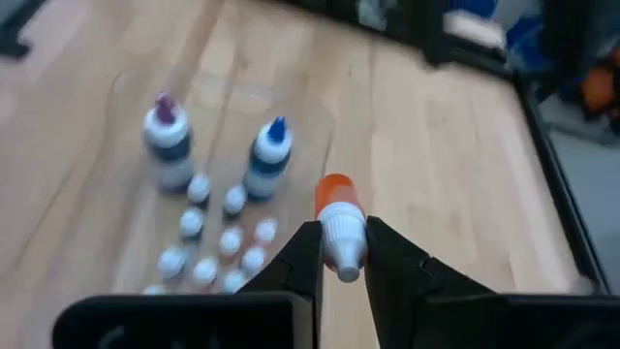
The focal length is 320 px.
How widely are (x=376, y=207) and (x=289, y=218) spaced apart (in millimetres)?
104

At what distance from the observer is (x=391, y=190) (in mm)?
378

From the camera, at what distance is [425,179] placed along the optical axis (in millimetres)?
404

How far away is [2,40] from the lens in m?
0.33

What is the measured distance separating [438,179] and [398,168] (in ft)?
0.19

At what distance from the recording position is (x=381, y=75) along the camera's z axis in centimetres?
48.8

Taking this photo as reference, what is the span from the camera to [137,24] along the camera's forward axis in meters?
0.40

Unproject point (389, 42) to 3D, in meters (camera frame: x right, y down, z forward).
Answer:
(0.137, -0.233, 0.543)

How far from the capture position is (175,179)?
27.4 centimetres

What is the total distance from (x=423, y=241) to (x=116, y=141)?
0.34m

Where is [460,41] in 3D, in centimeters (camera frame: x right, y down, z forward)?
(28.2, -25.5, 58.7)

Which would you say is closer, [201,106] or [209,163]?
[209,163]

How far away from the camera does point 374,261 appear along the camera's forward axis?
8.5 cm

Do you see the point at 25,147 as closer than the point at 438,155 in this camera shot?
Yes

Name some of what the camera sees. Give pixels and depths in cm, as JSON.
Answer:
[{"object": "small orange bottle", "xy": [335, 198], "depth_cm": 10.2}]

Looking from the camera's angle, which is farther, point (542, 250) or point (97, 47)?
point (542, 250)

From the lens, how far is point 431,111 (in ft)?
1.58

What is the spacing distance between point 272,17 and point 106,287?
16.49 inches
